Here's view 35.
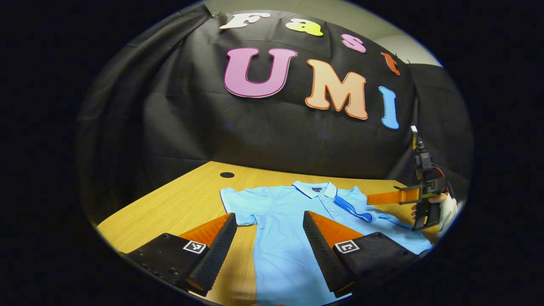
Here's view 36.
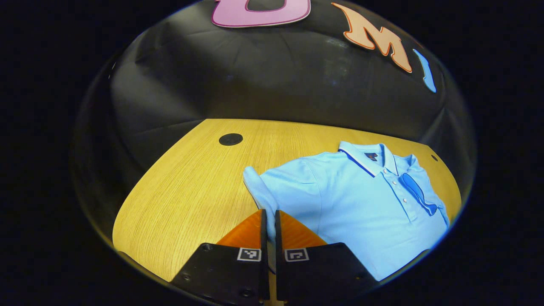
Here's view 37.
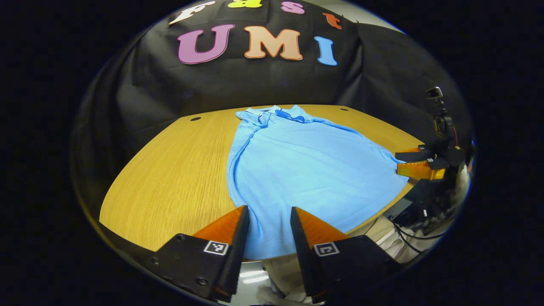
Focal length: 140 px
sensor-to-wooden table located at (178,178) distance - 195 mm
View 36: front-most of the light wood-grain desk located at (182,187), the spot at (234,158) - The light wood-grain desk located at (182,187)
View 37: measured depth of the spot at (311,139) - 309 mm
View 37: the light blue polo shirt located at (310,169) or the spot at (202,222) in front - The spot at (202,222)
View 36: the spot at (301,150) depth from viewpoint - 264 mm
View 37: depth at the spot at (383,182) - 166 mm
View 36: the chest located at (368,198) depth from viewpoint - 165 mm
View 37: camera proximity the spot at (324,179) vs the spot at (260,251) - The spot at (260,251)
